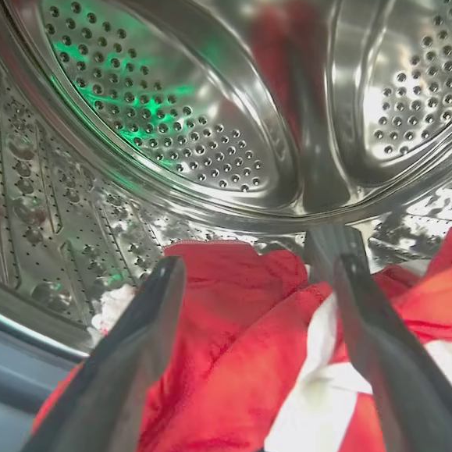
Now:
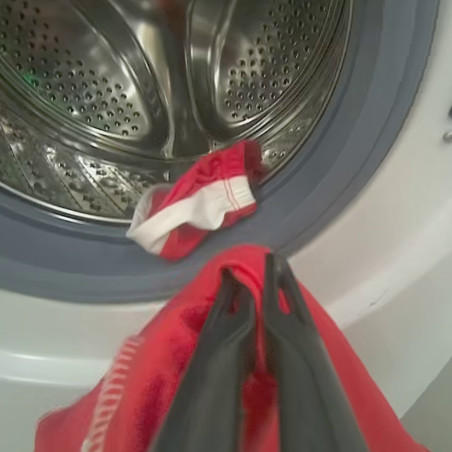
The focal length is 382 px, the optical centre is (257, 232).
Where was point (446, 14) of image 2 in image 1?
out of view
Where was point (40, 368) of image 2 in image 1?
out of view
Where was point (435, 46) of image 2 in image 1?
out of view
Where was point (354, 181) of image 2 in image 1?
out of view
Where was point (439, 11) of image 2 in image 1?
out of view
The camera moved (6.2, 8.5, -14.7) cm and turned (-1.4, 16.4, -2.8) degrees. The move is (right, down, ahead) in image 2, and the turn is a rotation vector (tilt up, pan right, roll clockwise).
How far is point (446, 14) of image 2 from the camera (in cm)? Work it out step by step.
In image 1: out of view, so can't triangulate
Estimated depth ~ 18.5 cm
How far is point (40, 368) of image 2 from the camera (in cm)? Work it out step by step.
In image 1: out of view, so can't triangulate
Estimated depth ~ 29.7 cm
